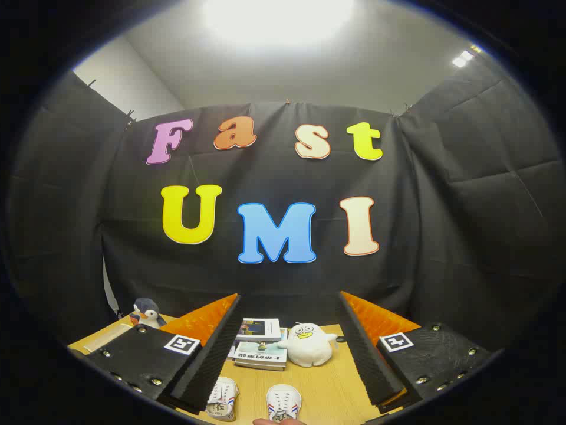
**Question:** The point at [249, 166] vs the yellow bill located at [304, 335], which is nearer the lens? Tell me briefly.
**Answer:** It looks like the yellow bill located at [304, 335] is nearer.

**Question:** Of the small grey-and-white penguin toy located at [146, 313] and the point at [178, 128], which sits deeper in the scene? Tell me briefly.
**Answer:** The farther one is the point at [178, 128].

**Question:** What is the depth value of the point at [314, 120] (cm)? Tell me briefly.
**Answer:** It's roughly 100.3 centimetres from the lens.

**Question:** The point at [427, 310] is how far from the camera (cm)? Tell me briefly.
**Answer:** Depth: 62.4 centimetres.

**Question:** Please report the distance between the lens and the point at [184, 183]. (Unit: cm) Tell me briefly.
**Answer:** That's 93.7 centimetres.

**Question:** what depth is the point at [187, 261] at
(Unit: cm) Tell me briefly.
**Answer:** 86.7 centimetres or so.

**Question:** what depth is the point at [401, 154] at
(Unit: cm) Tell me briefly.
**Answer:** Somewhere near 90.3 centimetres.

